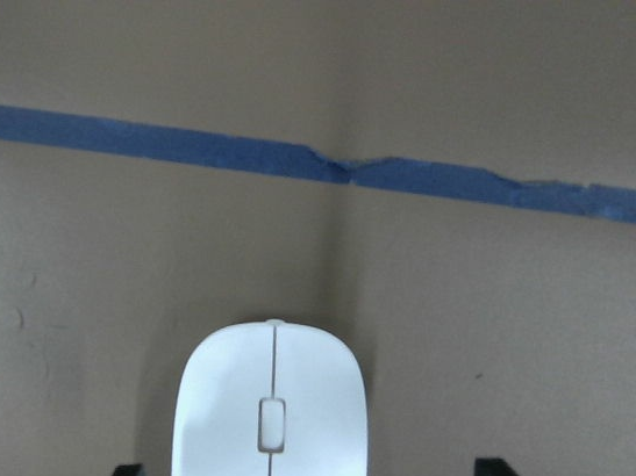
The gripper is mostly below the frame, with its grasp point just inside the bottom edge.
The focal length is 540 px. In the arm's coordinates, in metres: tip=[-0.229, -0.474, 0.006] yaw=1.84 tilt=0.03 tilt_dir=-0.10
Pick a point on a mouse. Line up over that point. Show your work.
Mouse: pixel (270, 446)
Spot straight below the gripper: (305, 470)
Offset right in the image ≈ -0.011 m
Offset up in the image ≈ 0.007 m
Image right, in the arm's axes = (cos(yaw), sin(yaw)) = (cos(1.84), sin(1.84)) = (-0.266, 0.964)
Image up, in the arm's axes = (-sin(yaw), cos(yaw)) = (-0.964, -0.266)
Move = offset right × image right + offset up × image up = -0.011 × (-0.266, 0.964) + 0.007 × (-0.964, -0.266) = (-0.004, -0.012) m
Goal = tip + move = (-0.229, -0.474) + (-0.004, -0.012) = (-0.233, -0.486) m
Length of the move = √((-0.004)² + (-0.012)²) = 0.013 m
Lined up already (within 0.02 m)? 0.013 < 0.02, so yes
